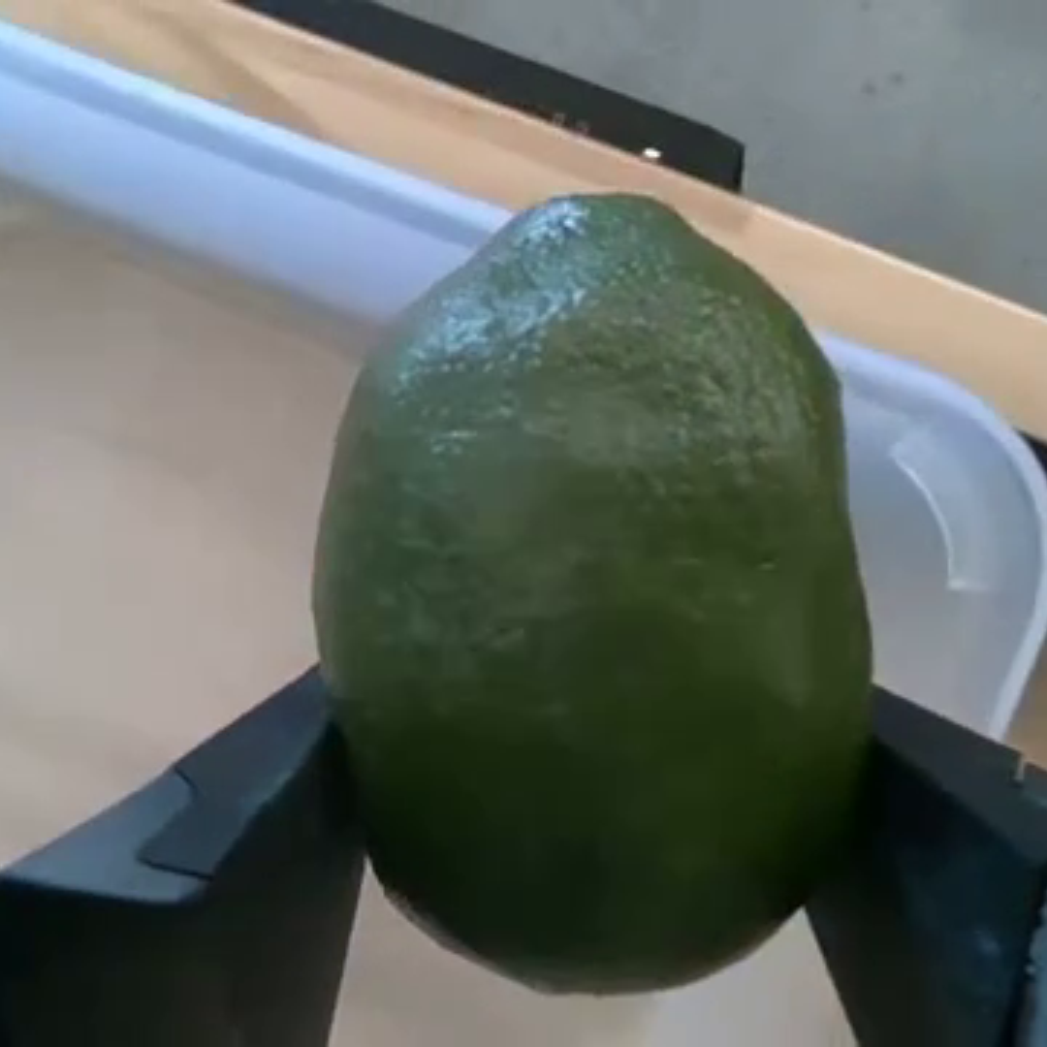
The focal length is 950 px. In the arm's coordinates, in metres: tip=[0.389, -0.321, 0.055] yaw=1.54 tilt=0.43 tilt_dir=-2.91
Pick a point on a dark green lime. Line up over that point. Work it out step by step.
Dark green lime: at (597, 583)
Where the gripper would land: (586, 687)
Gap right in the picture ≈ 0.002 m
Gap up in the picture ≈ 0.012 m
Picture right, in the arm's axes = (cos(yaw), sin(yaw)) = (cos(1.54), sin(1.54)) = (0.031, 1.000)
Picture up, in the arm's axes = (-sin(yaw), cos(yaw)) = (-1.000, 0.031)
Move = gap right × picture right + gap up × picture up = 0.002 × (0.031, 1.000) + 0.012 × (-1.000, 0.031) = (-0.012, 0.002) m
Target = tip + move = (0.389, -0.321) + (-0.012, 0.002) = (0.377, -0.319) m
Distance to move = √((-0.012)² + 0.002²) = 0.012 m
Lined up already (within 0.02 m)? 0.012 < 0.02, so yes
